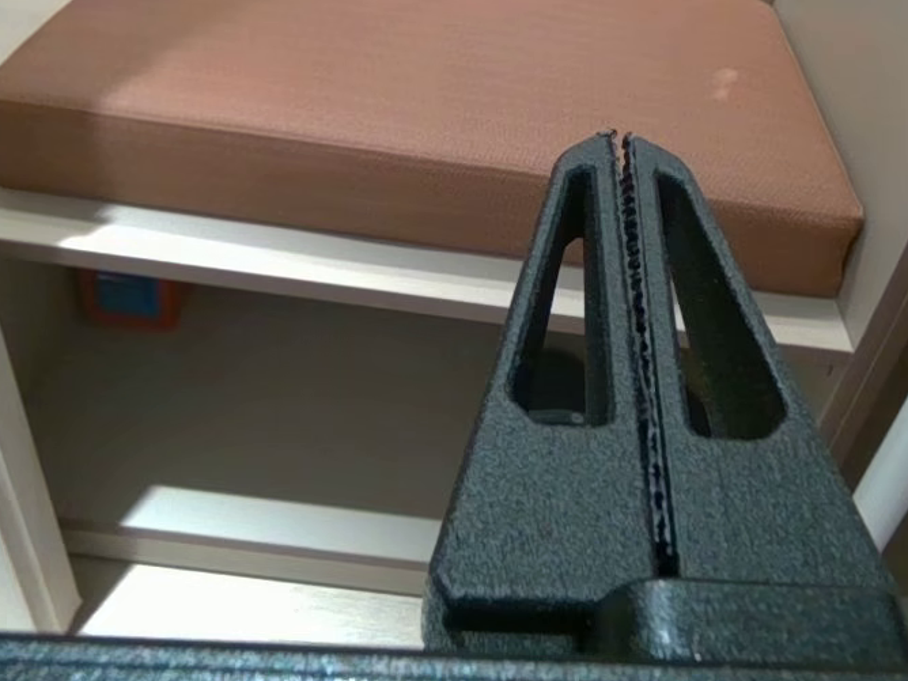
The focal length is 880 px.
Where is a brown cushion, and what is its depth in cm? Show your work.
Pixel: (420, 70)
Endpoints: (28, 38), (836, 151)
Size in pixels = √((836 - 28)² + (151 - 38)²) = 816 px
True size ≈ 66.8 cm
Distance from the camera = focal length × true size / size in pixels = 880 × 66.8 / 816 = 72.0 cm
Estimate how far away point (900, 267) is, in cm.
63.0
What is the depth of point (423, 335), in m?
1.090
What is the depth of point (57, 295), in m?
0.959
